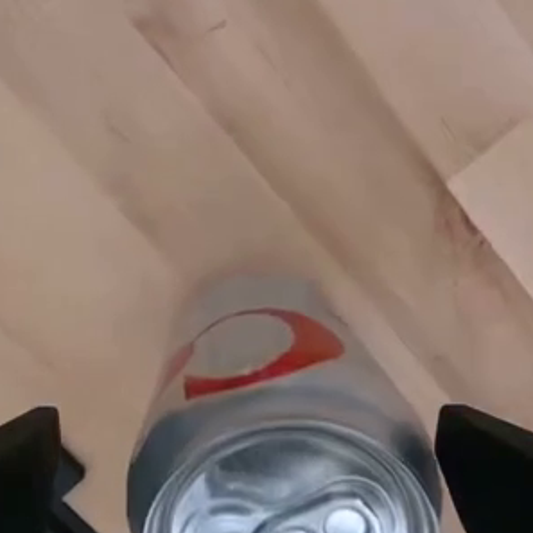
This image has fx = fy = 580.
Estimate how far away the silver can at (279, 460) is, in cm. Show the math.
Real size ~ 5.3 cm
Edges: (131, 460), (433, 460)
Size in the image = 433 - 131 = 302 px
Distance = focal length * real size / size in the image = 580 * 5.3 / 302 = 10.2 cm
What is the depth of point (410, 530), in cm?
9.5
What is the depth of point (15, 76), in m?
0.200
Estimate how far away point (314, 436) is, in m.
0.093
